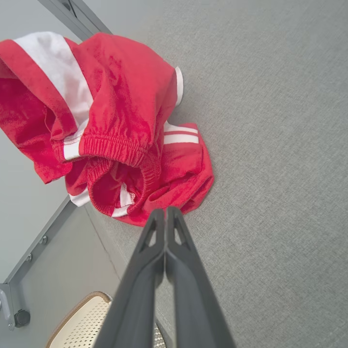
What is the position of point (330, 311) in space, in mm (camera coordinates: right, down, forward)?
(103, 91, 151)

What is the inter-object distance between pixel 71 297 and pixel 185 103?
801mm

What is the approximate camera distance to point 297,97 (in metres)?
0.197

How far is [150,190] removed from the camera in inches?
8.42

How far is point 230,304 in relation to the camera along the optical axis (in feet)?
0.592

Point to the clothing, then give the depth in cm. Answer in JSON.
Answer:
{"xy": [105, 121], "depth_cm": 18.0}

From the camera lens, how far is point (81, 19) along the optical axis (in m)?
0.606

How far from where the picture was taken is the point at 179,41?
308 mm

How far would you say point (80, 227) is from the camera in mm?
871

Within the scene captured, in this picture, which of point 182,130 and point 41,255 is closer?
point 182,130

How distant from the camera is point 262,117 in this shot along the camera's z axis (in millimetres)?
208

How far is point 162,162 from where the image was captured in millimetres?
222

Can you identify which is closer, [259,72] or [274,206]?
[274,206]

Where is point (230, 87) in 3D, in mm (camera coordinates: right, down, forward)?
(53, -82, 238)

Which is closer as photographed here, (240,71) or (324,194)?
(324,194)

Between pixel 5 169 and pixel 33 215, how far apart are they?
21.3cm

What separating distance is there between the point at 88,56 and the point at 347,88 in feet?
0.638

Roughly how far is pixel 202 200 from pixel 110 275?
0.625 meters
